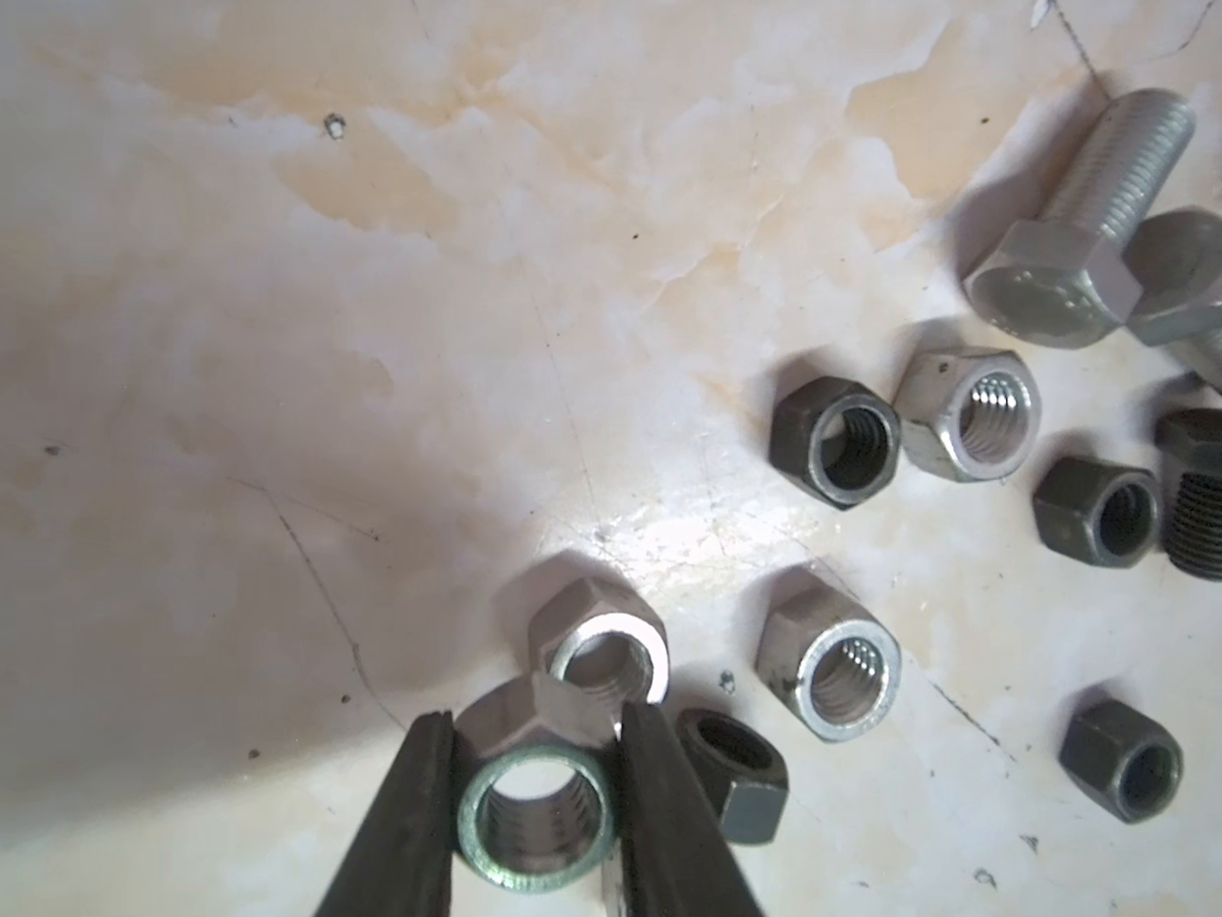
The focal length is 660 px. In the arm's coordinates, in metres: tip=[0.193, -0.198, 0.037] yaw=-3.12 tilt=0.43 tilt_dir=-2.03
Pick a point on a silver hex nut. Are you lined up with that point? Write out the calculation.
Silver hex nut: pixel (535, 820)
Where the gripper would land: (521, 758)
Offset right in the picture ≈ 0.003 m
Offset up in the picture ≈ -0.011 m
Picture right, in the arm's axes = (cos(yaw), sin(yaw)) = (cos(-3.12), sin(-3.12)) = (-1.000, -0.022)
Picture up, in the arm's axes = (-sin(yaw), cos(yaw)) = (0.022, -1.000)
Move = offset right × picture right + offset up × picture up = 0.003 × (-1.000, -0.022) + (-0.011) × (0.022, -1.000) = (-0.003, 0.011) m
Goal = tip + move = (0.193, -0.198) + (-0.003, 0.011) = (0.190, -0.187) m
Distance to move = √((-0.003)² + 0.011²) = 0.011 m
Lined up (within 0.02 m)? 0.011 < 0.02, so yes
